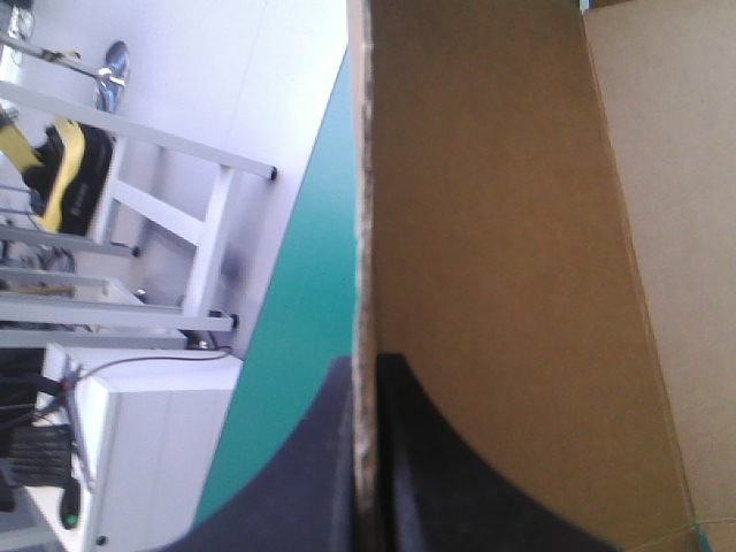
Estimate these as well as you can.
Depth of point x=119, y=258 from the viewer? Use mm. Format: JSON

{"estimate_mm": 2630}

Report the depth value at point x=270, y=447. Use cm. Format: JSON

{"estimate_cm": 57.5}

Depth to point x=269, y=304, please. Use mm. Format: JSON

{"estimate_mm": 610}

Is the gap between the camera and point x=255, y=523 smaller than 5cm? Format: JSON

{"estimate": false}

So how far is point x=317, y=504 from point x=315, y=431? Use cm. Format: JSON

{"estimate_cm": 1.9}

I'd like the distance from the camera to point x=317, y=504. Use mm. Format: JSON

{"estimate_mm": 67}

